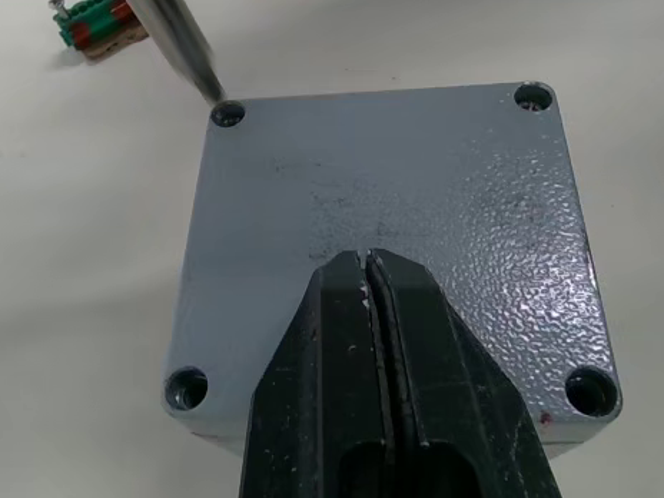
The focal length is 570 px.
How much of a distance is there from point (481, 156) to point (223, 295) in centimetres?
5.7

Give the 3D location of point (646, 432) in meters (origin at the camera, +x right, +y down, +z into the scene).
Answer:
(0.059, 0.034, 0.108)

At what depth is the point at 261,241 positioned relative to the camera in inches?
4.20

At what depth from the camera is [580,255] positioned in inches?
3.97

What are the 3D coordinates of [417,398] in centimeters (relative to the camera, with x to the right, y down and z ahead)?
(0.9, 1.6, 6.1)

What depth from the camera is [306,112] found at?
0.395 feet

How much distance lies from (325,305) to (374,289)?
1.1 centimetres

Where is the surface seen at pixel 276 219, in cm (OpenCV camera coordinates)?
(-1.1, -0.6, 10.8)

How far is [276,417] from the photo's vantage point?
0.207 ft

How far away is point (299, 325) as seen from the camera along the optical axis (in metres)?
0.078

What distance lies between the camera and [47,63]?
0.699 feet

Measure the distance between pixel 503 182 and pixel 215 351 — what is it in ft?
0.203

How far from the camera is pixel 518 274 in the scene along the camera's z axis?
9.9 centimetres

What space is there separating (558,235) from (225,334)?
62mm

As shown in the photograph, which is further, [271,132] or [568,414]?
[271,132]

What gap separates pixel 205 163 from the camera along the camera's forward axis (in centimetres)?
11.6

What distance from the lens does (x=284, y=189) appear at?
0.365 ft

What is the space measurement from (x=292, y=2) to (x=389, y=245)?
146mm

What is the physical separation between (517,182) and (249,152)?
54 millimetres
